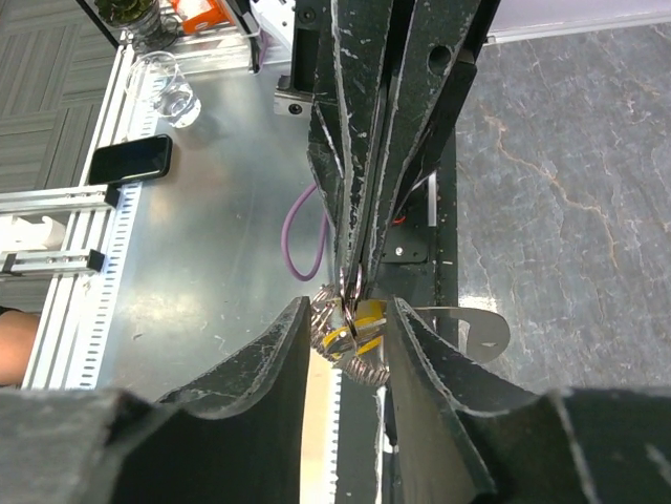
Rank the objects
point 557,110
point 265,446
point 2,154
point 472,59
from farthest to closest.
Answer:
point 2,154 > point 557,110 > point 472,59 > point 265,446

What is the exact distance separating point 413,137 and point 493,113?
537 mm

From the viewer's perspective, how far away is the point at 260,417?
0.065m

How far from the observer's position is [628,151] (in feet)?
1.819

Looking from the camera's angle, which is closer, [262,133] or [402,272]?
[402,272]

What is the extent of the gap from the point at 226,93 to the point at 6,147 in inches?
73.65

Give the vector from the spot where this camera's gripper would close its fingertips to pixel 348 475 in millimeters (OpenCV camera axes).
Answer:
(11, 236, 362)

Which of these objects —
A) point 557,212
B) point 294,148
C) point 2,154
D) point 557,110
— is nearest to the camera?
point 557,212

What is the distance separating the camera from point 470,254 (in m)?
0.564

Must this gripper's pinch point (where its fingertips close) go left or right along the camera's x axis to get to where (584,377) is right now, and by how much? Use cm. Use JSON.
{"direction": "right", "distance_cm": 27.1}

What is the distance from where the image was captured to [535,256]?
0.542 meters

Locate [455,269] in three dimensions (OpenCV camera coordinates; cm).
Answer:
(15.3, 2.2, 56.8)

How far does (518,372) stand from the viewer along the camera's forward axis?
50.5 centimetres

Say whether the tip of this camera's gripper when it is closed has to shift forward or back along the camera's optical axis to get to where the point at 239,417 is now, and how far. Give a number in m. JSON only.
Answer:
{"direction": "back", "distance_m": 0.095}

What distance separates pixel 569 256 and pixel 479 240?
0.107m

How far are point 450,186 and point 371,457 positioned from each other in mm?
354

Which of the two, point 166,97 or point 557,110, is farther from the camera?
point 166,97

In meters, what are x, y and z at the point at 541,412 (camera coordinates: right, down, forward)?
(0.015, 0.012, 0.033)

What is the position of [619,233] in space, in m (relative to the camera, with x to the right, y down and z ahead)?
(0.340, -0.022, 0.525)

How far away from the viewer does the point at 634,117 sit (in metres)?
0.567

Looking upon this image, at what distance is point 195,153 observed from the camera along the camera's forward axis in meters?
0.732

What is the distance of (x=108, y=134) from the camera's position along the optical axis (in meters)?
0.797

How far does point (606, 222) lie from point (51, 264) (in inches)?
30.83

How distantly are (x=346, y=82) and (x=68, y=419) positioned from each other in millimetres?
132

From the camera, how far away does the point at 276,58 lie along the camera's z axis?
29.84 inches

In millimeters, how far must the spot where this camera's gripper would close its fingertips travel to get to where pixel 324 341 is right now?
19

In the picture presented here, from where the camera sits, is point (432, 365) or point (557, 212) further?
point (557, 212)
